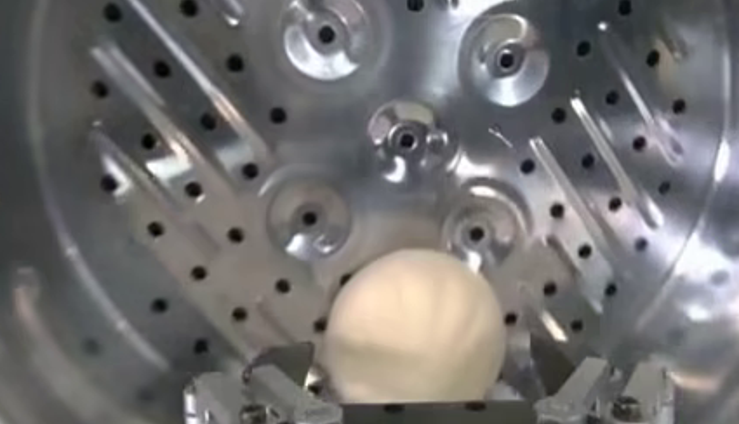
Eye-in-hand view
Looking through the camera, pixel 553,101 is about 0.23 meters away.
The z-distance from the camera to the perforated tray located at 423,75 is 0.22 meters.
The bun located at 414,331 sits 0.23 meters from the camera.
